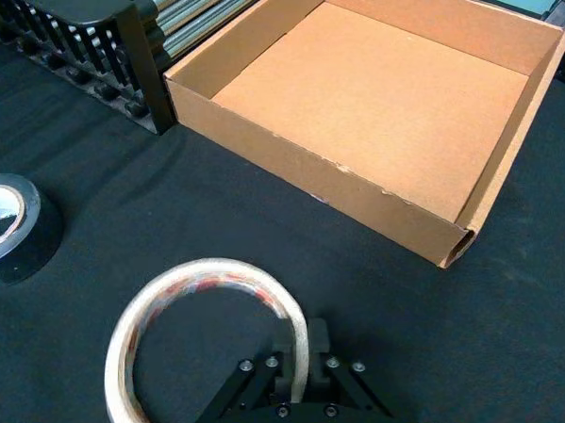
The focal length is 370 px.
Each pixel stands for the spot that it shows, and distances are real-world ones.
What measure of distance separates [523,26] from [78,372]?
0.358 m

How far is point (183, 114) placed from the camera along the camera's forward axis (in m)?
0.250

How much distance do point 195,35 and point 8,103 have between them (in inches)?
6.14

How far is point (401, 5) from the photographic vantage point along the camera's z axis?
31.0cm

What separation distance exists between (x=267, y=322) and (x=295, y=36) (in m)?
0.245

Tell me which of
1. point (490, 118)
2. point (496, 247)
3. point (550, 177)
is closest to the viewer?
point (496, 247)

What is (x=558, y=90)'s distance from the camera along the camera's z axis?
27.8 cm

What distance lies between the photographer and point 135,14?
193 millimetres

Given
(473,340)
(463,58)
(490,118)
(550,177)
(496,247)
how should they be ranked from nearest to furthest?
(473,340), (496,247), (550,177), (490,118), (463,58)

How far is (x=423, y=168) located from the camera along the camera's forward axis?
0.781ft

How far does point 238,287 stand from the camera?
19.6 centimetres

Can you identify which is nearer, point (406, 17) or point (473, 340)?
point (473, 340)

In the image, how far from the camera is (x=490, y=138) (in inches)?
9.91

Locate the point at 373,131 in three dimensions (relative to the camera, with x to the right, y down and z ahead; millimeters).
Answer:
(62, -55, 256)

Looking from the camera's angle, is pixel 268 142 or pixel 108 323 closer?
pixel 108 323

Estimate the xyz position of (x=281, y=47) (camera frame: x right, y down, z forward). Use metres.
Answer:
(-0.001, -0.136, 0.309)

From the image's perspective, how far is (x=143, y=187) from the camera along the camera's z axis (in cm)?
23.3

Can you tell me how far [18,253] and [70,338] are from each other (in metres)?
0.051

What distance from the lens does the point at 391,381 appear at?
17.0cm

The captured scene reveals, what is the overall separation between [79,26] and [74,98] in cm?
11.6

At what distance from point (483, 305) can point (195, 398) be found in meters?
0.149

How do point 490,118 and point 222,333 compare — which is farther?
point 490,118

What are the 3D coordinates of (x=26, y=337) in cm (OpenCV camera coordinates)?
(-12.7, 6.3, 18.3)
